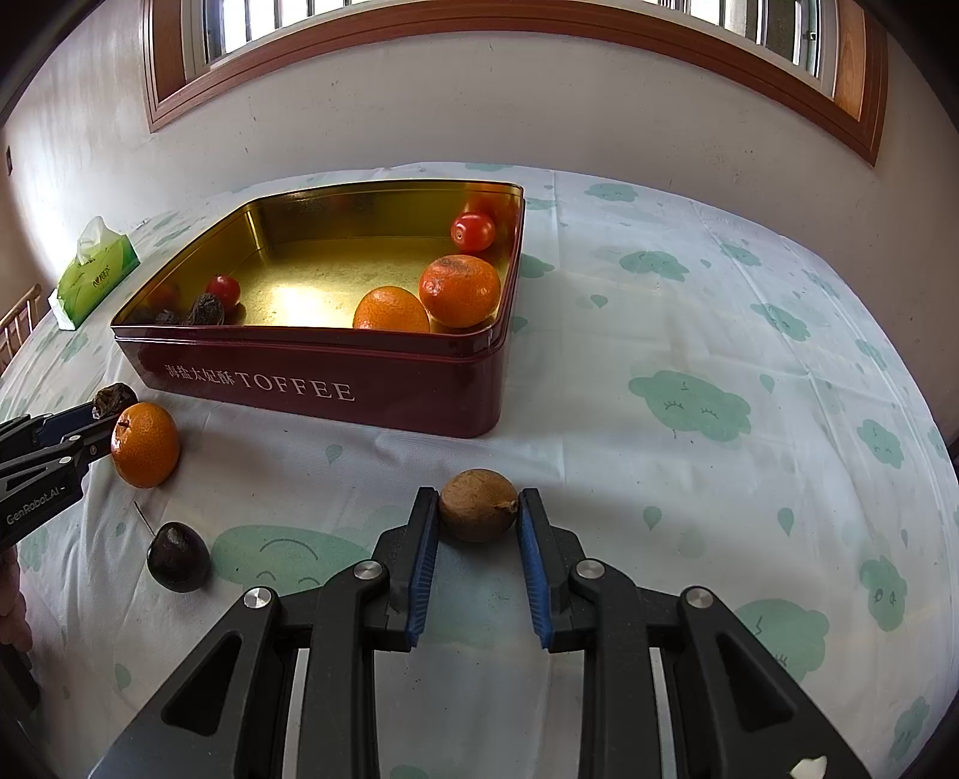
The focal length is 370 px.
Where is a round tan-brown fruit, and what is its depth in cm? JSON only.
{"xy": [478, 505], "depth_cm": 11.1}
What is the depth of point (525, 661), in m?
0.095
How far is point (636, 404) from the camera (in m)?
0.160
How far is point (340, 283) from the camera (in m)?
0.226
